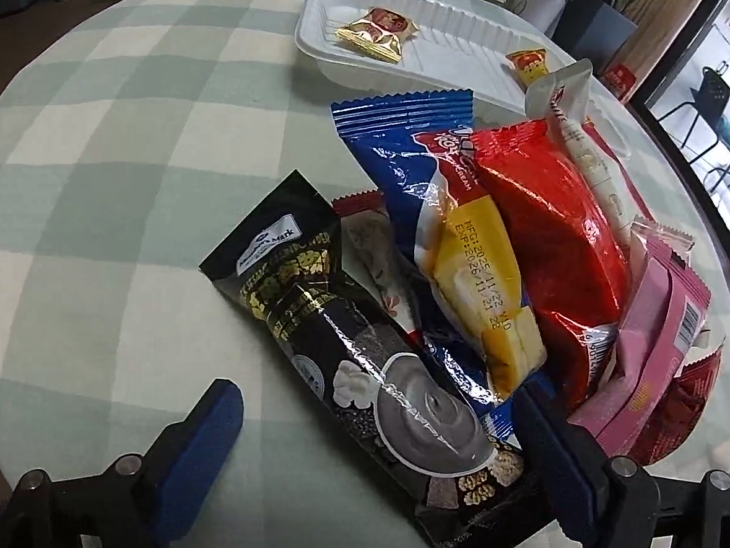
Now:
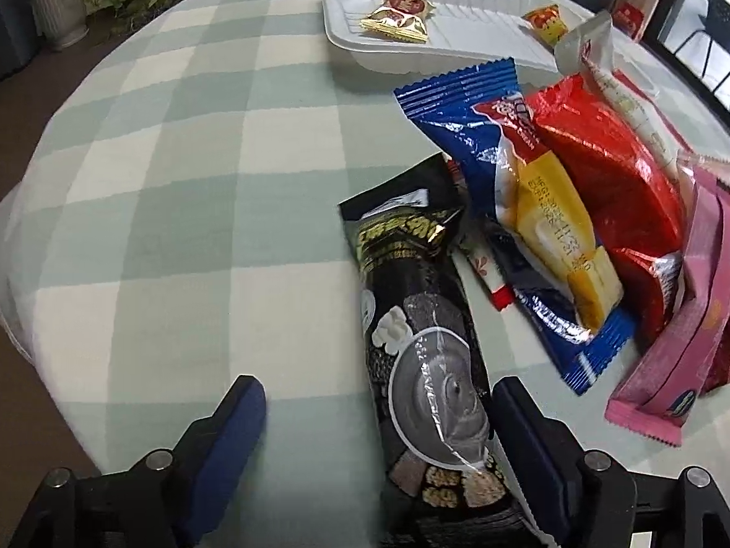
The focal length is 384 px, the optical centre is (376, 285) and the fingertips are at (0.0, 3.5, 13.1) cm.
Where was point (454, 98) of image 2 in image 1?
[395, 123]
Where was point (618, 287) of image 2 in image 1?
[541, 352]
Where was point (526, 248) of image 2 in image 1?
[441, 296]
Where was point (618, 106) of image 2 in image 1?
[579, 159]
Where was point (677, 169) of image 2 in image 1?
[631, 235]
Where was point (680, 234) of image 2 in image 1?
[619, 304]
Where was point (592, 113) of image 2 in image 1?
[547, 163]
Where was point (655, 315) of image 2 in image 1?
[577, 386]
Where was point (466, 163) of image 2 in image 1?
[391, 195]
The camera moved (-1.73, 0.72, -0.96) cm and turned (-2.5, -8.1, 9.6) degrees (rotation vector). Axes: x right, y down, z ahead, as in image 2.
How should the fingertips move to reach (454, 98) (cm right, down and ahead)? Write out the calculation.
In image 1: (395, 123)
Lens distortion: too large to triangulate
Estimated depth ≈ 15.2 cm
Right of the camera ≈ 3.5 cm
Down from the camera ≈ -8.2 cm
Offset = (right, down, depth) - fingertips = (3.5, -8.2, 15.2) - (0.0, 3.5, 13.1) = (3.5, -11.7, 2.1) cm
Is that point where the fingertips would close? no
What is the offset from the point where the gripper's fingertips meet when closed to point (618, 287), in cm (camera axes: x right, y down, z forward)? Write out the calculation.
In image 1: (541, 352)
Lens distortion: too large to triangulate
Estimated depth ≈ 15.5 cm
Right of the camera ≈ 11.5 cm
Down from the camera ≈ 0.1 cm
Offset = (right, down, depth) - fingertips = (11.5, 0.1, 15.5) - (0.0, 3.5, 13.1) = (11.5, -3.4, 2.4) cm
Is that point where the fingertips would close? no
